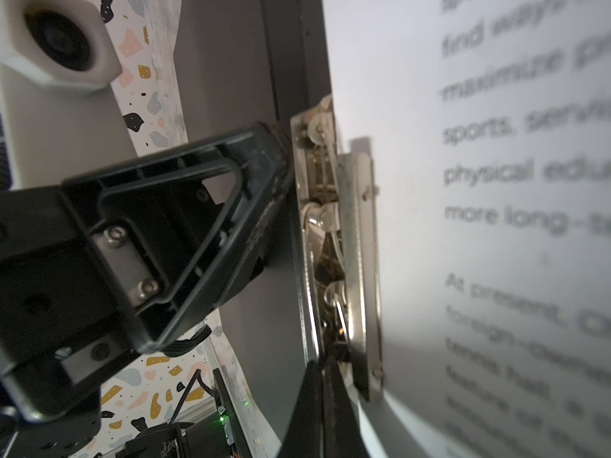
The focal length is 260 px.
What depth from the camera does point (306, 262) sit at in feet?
0.292

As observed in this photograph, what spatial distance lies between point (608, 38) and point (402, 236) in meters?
0.042

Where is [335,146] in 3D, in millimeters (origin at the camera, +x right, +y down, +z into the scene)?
(9, -23, 75)

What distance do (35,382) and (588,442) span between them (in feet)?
0.445

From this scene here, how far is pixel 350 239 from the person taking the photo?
0.236 ft

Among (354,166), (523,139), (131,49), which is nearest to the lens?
(523,139)

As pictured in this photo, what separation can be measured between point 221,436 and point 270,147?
1.492ft

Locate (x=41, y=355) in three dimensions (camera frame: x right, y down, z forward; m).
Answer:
(-0.081, 0.036, 0.085)

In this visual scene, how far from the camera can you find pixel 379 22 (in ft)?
0.175

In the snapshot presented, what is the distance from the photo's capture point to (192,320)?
102 mm

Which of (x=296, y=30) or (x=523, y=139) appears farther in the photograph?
(x=296, y=30)

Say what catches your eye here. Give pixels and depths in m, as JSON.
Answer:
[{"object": "metal spine clip", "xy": [354, 245], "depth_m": 0.072}]

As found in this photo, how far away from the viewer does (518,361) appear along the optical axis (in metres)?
0.046

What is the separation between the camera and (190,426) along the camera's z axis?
39.2cm

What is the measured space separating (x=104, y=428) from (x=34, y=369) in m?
0.776

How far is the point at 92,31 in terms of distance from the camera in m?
0.117

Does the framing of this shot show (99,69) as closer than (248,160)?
No

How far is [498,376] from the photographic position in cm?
5.0
